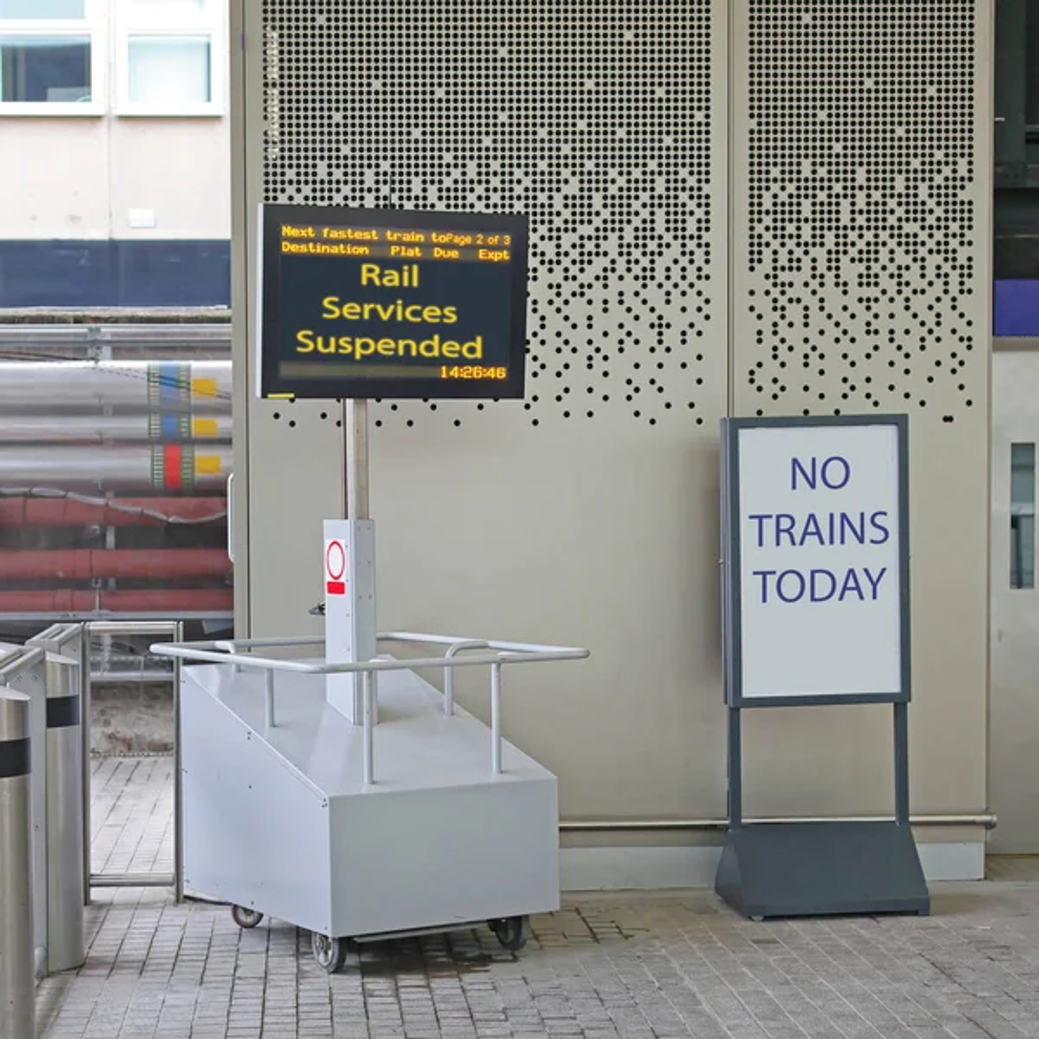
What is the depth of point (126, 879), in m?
7.434
